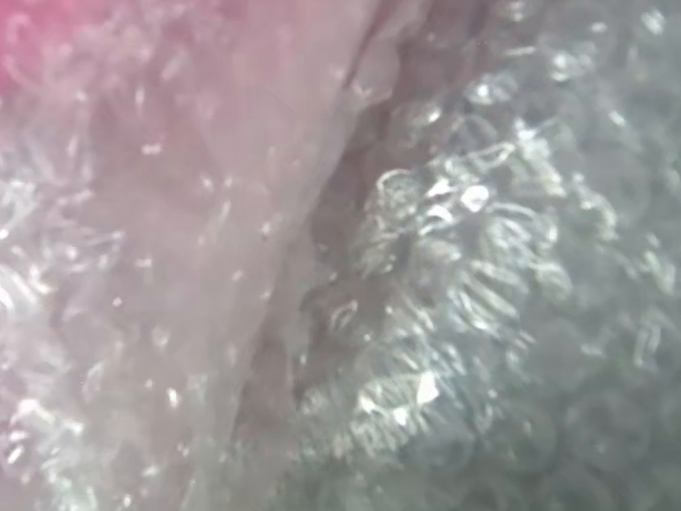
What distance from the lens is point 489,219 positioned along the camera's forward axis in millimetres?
99

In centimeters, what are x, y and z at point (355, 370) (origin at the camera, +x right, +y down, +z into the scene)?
(0.2, 1.6, 10.7)

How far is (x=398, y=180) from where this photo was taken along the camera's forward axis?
0.332 ft

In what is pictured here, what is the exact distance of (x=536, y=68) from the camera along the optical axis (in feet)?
0.310

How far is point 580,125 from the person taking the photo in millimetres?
94

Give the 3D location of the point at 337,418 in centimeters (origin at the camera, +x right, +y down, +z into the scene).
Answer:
(-0.1, 2.4, 10.8)

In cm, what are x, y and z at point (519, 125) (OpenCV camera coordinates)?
(2.5, -1.7, 9.6)

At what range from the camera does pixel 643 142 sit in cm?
9.3

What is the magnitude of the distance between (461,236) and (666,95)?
0.032 metres

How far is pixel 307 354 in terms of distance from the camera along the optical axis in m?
0.109

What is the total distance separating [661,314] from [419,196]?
0.116ft

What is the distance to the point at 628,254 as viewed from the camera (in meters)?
0.095

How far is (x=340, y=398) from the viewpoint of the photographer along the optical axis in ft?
0.354

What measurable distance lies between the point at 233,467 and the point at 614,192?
0.235ft

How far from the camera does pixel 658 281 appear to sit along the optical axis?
3.74 inches

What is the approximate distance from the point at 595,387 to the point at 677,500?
17mm
